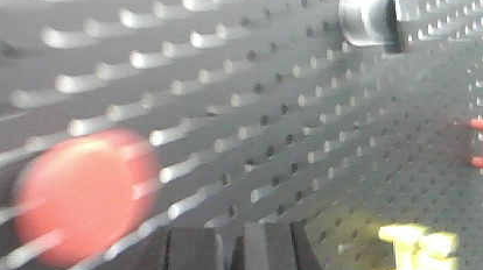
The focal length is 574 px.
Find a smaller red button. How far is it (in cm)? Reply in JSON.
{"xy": [86, 194], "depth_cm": 18.5}
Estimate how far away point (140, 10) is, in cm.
21.7
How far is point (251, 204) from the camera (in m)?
0.27
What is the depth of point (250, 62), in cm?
26.4
